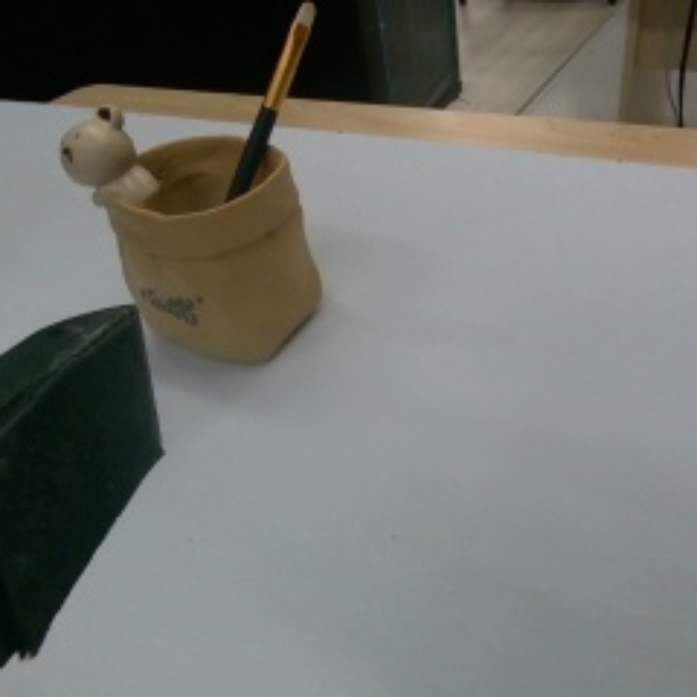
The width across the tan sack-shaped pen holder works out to 76 mm.
